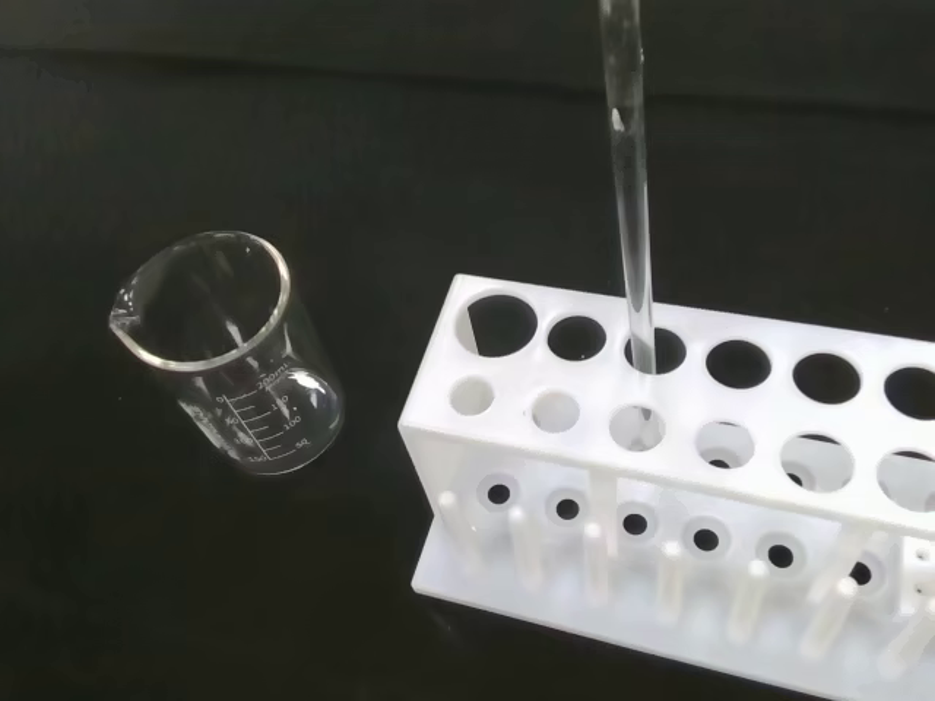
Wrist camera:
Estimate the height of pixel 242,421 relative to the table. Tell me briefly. Pixel 242,421 is 50 mm above the table.
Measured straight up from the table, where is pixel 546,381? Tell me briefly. Pixel 546,381 is 89 mm above the table.
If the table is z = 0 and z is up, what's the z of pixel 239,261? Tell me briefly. Relative to the table, the height of pixel 239,261 is 83 mm.
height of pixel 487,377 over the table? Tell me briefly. Relative to the table, the height of pixel 487,377 is 89 mm.
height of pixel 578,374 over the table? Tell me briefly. Measured up from the table, pixel 578,374 is at 89 mm.
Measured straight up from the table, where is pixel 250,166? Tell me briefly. Relative to the table, the height of pixel 250,166 is 0 mm.
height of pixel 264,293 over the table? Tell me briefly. Relative to the table, the height of pixel 264,293 is 69 mm.
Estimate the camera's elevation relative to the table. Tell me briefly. The camera is 355 mm above the table.
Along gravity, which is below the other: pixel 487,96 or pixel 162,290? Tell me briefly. The one that's lower is pixel 487,96.
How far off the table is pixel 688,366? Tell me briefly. Measured up from the table, pixel 688,366 is at 90 mm.
